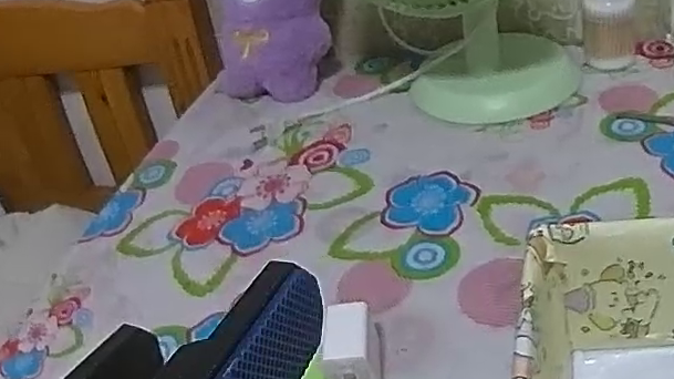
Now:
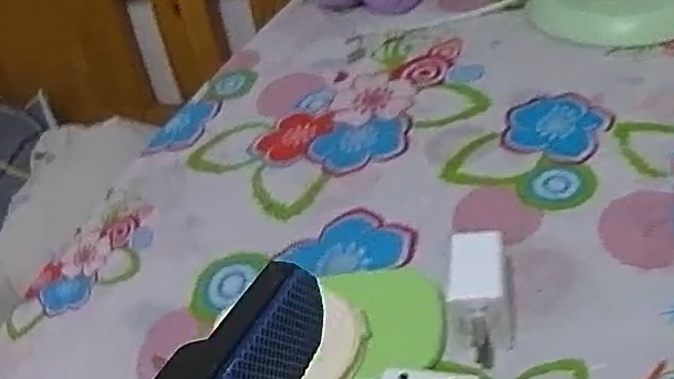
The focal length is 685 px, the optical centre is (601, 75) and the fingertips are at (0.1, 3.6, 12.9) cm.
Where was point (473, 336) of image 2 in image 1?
out of view
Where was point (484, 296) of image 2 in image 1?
[351, 356]
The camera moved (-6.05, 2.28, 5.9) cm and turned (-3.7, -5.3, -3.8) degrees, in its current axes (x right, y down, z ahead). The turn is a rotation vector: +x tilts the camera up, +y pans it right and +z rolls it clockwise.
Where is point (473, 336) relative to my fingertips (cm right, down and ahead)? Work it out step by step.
In image 1: out of view, so can't triangulate
Depth by eye ~ 29.2 cm
Right of the camera ~ -5.8 cm
Down from the camera ~ 11.8 cm
Offset = (right, down, depth) - fingertips = (-5.8, 11.8, 29.2) - (0.1, 3.6, 12.9) = (-5.9, 8.2, 16.3) cm
Between the fingers? no
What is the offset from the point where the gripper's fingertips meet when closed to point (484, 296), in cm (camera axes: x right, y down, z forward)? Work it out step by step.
In image 1: (351, 356)
Lens distortion: too large to triangulate
Depth by eye ~ 28.7 cm
Right of the camera ~ -5.1 cm
Down from the camera ~ 9.7 cm
Offset = (right, down, depth) - fingertips = (-5.1, 9.7, 28.7) - (0.1, 3.6, 12.9) = (-5.2, 6.1, 15.8) cm
Between the fingers? no
